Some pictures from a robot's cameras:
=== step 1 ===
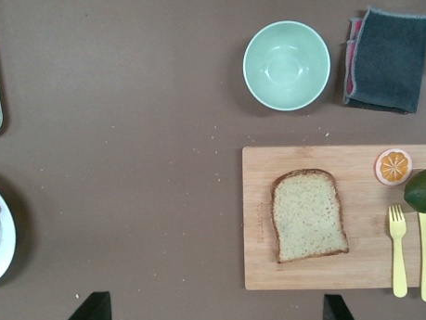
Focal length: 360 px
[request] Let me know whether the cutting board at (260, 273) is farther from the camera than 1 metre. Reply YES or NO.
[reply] NO
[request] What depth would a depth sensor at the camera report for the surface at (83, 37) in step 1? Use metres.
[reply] 0.565 metres
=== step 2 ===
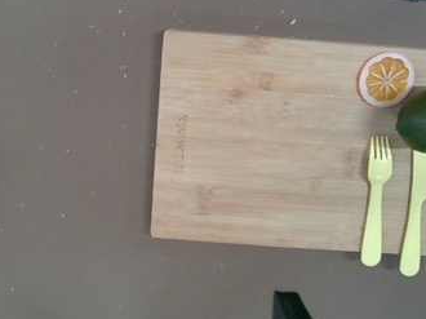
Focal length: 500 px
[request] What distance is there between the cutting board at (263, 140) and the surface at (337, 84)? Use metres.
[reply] 0.095 metres
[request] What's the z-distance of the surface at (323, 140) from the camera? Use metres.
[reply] 0.551 metres
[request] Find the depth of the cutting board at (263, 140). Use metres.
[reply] 0.547 metres
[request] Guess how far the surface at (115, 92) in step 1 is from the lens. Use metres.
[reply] 0.573 metres
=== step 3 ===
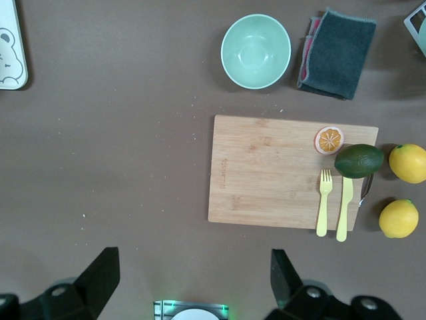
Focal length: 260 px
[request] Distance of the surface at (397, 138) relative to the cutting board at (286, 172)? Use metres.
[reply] 0.238 metres
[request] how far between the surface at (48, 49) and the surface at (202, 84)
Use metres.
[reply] 0.305 metres
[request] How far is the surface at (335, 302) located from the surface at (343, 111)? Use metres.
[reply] 0.487 metres
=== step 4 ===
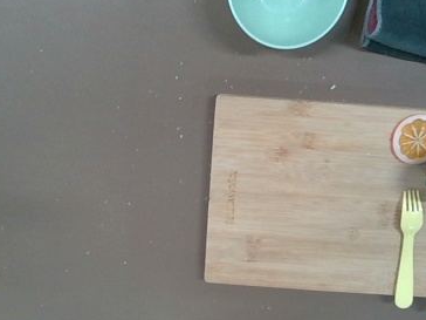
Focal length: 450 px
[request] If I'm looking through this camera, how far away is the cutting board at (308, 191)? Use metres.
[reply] 0.538 metres
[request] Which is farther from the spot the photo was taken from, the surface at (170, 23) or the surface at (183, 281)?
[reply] the surface at (183, 281)
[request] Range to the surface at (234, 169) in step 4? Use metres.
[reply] 0.535 metres
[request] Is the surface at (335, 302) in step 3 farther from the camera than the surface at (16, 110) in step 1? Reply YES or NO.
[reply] NO
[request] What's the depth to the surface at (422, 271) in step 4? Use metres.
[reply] 0.558 metres
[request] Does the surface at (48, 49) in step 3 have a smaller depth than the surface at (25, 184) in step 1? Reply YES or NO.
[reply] YES
